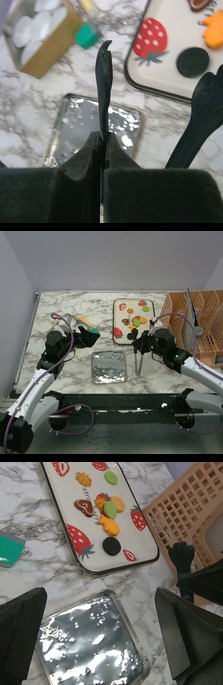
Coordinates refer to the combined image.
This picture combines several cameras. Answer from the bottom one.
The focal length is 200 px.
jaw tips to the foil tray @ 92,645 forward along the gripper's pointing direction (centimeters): 4
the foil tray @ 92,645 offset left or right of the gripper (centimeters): left by 2
